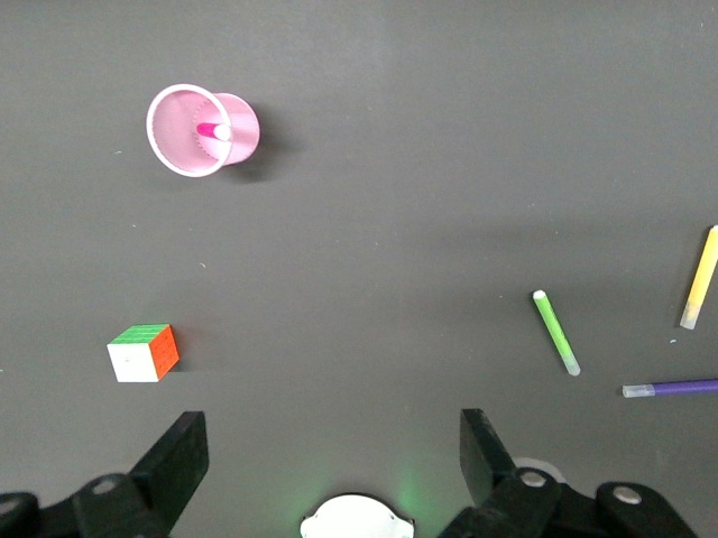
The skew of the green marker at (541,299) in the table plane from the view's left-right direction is 60°.
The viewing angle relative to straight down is 20°.
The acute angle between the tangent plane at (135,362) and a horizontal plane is 1°.
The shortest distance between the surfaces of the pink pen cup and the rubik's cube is 24.3cm.
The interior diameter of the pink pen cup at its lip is 8.1cm.
